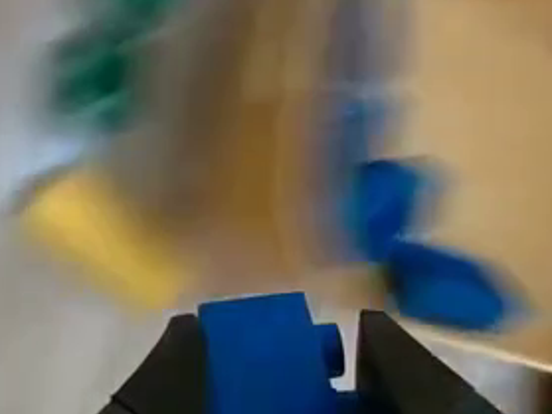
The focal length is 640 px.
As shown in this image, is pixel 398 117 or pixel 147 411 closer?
pixel 147 411

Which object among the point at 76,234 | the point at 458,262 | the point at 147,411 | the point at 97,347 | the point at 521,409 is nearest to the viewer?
the point at 147,411

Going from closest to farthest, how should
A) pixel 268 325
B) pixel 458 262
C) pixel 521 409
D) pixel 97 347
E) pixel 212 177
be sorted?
pixel 268 325
pixel 97 347
pixel 212 177
pixel 458 262
pixel 521 409

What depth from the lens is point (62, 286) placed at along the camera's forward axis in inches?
9.60

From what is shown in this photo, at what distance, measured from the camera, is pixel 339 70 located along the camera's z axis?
29.4 centimetres

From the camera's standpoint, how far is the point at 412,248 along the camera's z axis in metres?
0.302

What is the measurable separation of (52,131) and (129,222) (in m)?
0.047

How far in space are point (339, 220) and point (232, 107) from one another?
0.067 metres

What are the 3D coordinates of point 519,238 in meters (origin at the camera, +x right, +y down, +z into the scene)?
(0.130, 0.018, 0.370)

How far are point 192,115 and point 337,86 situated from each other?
6.6 cm

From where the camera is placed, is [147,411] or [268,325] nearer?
[147,411]

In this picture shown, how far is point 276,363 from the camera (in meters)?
0.089

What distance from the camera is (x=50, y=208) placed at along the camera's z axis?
0.218 meters

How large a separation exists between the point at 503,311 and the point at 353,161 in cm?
10.1

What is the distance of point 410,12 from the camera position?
33.1 cm

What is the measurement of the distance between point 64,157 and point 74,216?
0.112 feet

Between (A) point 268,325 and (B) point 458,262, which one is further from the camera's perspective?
(B) point 458,262

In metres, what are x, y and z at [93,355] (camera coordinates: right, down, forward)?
(-0.074, 0.060, 0.250)

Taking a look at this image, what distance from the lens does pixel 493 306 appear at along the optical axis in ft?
1.015

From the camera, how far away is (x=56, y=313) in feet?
0.794

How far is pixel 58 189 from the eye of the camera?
22.2 centimetres

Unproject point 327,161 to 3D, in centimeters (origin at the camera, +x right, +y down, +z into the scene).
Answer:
(2.1, -1.9, 28.8)

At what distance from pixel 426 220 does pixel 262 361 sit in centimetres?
25.8
